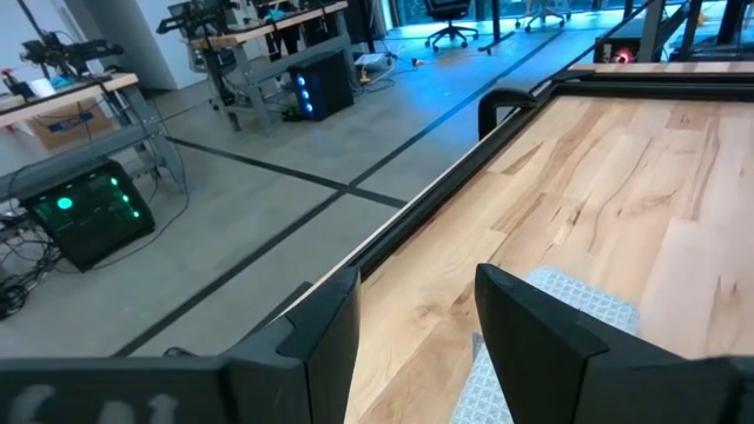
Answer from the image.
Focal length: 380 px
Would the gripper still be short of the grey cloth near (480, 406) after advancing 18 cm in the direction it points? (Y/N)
N
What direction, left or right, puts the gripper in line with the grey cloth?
Right
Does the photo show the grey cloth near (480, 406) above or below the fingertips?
Below
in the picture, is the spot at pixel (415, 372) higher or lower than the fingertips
Lower
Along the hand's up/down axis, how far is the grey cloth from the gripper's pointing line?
Down by 13.6 cm
